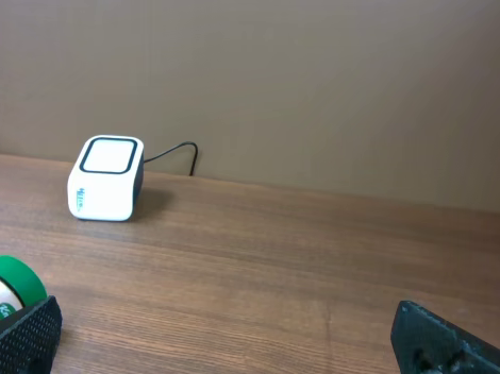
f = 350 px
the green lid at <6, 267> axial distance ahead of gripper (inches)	6.3
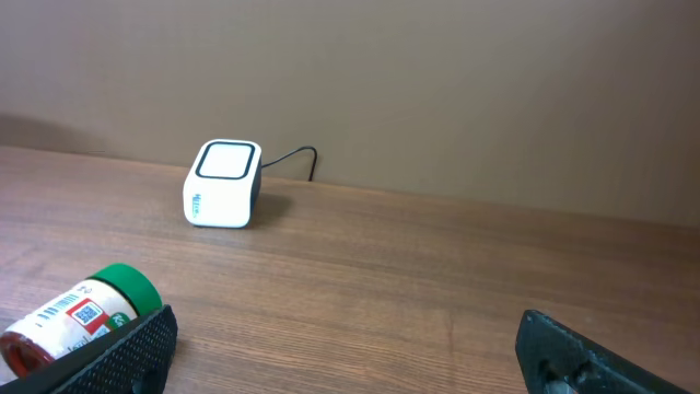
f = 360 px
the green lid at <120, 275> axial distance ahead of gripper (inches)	6.3
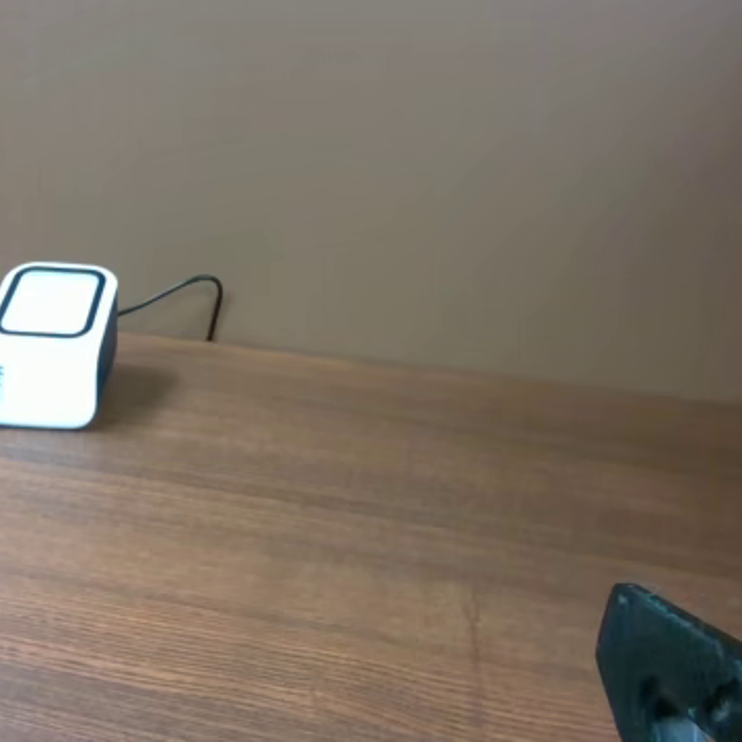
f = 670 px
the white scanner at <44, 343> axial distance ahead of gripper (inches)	14.1
